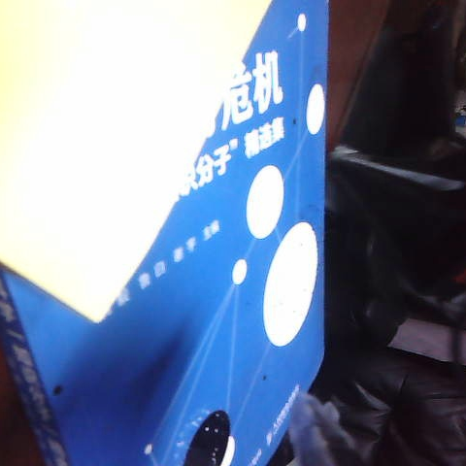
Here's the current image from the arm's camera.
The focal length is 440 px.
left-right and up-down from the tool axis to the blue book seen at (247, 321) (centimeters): right: 3.5, then down: 3.2
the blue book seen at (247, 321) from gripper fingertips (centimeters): 8.2
